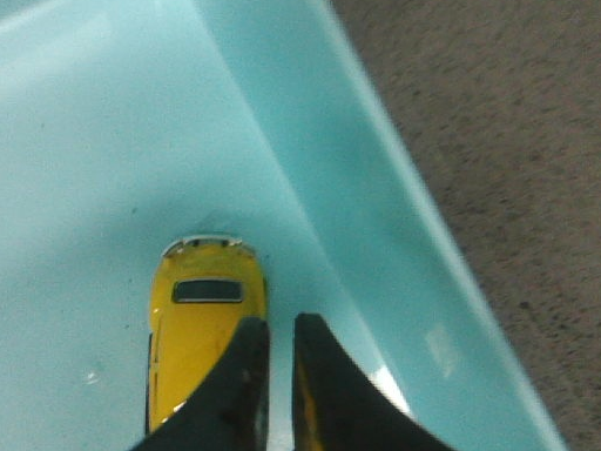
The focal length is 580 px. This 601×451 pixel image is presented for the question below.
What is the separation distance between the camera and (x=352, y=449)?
67mm

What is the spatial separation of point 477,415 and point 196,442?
162mm

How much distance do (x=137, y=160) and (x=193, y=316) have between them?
79 millimetres

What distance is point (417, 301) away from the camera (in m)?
0.208

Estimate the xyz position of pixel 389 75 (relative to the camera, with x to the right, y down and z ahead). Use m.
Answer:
(0.042, -0.071, 0.275)

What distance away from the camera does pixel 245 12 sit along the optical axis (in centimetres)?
22.9

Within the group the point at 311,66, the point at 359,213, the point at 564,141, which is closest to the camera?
the point at 311,66

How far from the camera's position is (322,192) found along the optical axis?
24.1 centimetres

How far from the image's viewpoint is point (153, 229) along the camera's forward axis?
0.243m

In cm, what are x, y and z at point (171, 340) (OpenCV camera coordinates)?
(-4.5, 4.0, 20.3)

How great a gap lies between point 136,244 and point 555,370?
194 mm

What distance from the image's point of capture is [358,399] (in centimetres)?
8.0

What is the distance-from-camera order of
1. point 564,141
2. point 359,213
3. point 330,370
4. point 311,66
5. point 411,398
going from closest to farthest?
1. point 330,370
2. point 311,66
3. point 359,213
4. point 411,398
5. point 564,141

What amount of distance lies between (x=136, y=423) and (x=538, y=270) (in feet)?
0.620

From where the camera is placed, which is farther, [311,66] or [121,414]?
[121,414]

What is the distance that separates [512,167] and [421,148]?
0.044 meters

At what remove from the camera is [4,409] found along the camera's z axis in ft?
0.741

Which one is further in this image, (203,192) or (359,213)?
(203,192)

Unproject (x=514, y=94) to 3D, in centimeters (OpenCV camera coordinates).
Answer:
(10.3, -6.3, 28.3)

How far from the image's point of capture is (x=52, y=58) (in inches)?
9.66

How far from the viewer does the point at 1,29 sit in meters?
0.243

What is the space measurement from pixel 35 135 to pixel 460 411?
20.2cm

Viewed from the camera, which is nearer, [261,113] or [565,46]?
[261,113]
